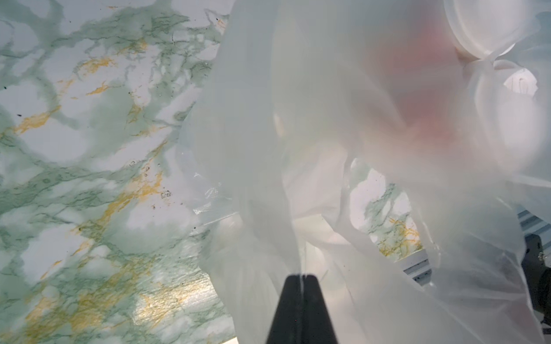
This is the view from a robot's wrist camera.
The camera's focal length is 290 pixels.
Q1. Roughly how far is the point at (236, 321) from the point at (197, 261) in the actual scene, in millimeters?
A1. 68 mm

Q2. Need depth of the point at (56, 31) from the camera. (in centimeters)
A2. 26.7 cm

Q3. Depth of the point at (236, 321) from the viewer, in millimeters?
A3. 318 mm

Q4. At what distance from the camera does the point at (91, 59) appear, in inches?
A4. 10.9 in

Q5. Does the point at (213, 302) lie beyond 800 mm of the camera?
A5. nope

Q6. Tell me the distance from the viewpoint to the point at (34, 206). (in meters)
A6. 0.278 m

